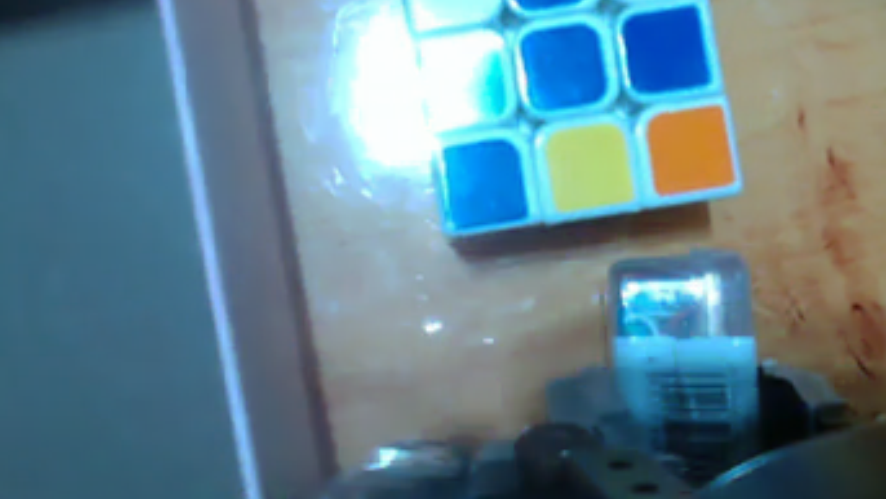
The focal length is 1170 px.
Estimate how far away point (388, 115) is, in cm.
26.6
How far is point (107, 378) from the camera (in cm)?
25.8
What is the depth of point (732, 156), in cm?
20.9
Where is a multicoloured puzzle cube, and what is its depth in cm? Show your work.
Pixel: (556, 3)
Opposite edges: (426, 90), (714, 44)
Size in the image = √((714 − 426)² + (90 − 44)²) = 292 px
Physical size ≈ 5.3 cm
Depth = focal length × physical size / size in the image = 1170 × 5.3 / 292 = 21.2 cm
